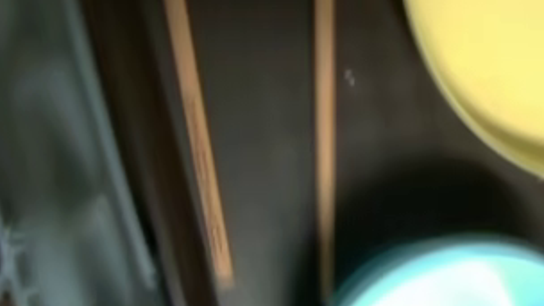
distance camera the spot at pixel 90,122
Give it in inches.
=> around 6.9 in
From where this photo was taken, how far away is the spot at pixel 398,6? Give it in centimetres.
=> around 22.9 cm
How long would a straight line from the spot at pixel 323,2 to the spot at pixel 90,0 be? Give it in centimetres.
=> around 8.4 cm
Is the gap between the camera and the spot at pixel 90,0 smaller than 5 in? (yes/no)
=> no
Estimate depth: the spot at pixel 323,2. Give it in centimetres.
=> around 22.6 cm
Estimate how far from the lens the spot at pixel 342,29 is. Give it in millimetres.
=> around 228 mm
